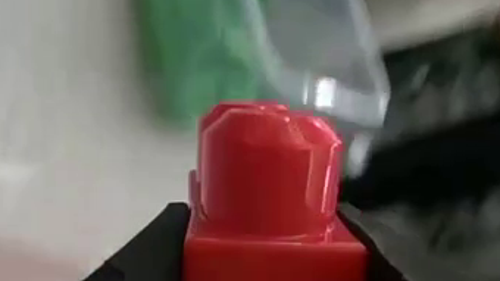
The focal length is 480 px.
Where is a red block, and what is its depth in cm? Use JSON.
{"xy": [272, 253], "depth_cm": 8.0}
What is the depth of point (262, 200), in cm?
8.3
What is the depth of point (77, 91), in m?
0.393
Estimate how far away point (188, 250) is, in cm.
8.0
